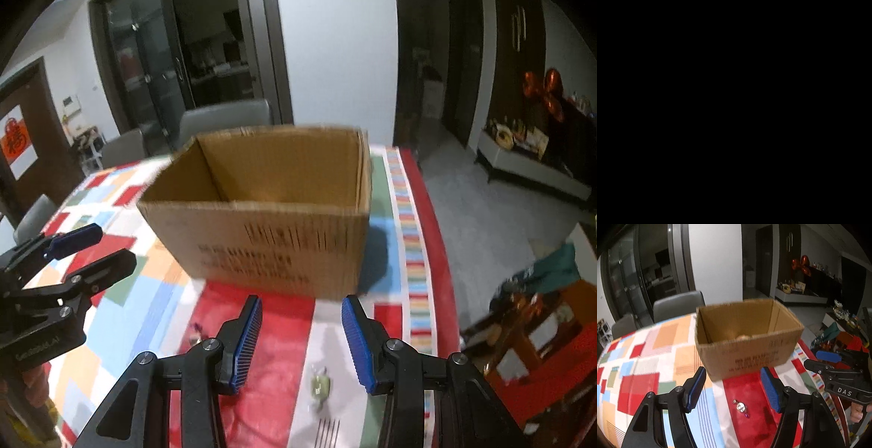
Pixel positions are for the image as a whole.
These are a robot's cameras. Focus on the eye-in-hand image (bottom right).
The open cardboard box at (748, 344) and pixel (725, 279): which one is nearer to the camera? open cardboard box at (748, 344)
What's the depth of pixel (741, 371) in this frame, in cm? 26.0
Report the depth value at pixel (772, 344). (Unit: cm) 20.4
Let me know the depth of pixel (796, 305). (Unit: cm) 221.3
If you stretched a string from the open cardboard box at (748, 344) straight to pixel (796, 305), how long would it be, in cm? 271.1
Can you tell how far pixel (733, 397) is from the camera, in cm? 24.4
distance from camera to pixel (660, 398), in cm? 6.4
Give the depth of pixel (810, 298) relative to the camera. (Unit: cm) 200.5
